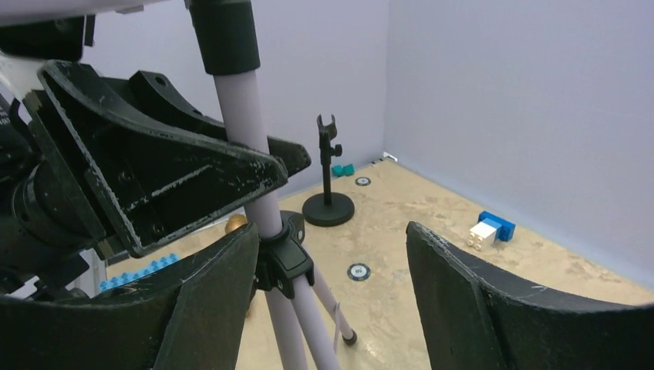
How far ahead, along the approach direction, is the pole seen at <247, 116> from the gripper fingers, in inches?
2.3 inches
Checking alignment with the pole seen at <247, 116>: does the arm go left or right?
left
